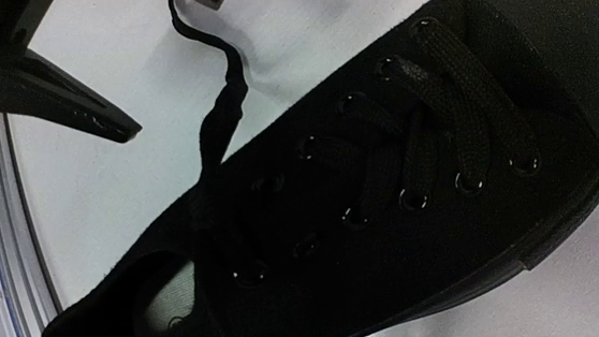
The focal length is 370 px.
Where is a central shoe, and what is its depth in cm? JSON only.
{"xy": [439, 164], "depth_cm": 9.0}
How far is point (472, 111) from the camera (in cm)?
8.4
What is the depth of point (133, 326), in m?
0.133
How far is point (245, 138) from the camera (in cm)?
17.3
